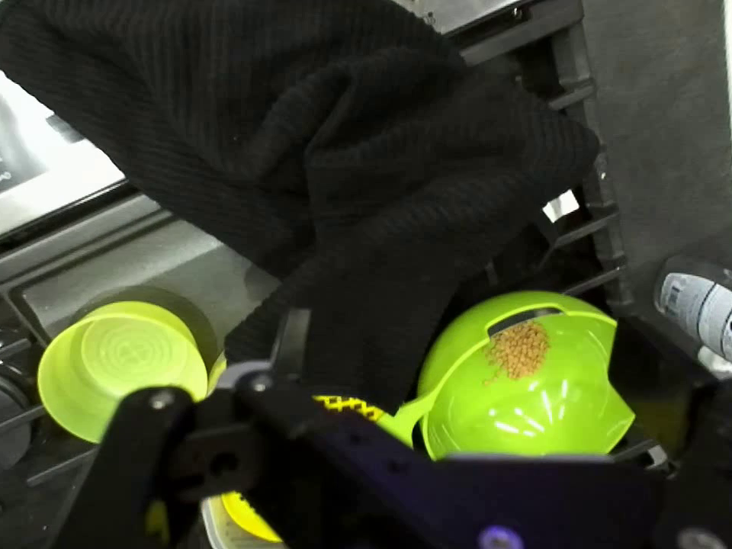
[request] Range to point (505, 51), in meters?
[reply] about 0.437 m
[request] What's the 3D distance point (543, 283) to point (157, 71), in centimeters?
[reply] about 37.1 cm
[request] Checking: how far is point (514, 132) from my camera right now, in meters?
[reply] about 0.371 m
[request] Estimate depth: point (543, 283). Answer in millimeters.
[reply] about 526 mm
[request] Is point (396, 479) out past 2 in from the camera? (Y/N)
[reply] Y
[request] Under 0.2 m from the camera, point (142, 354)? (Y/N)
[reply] N
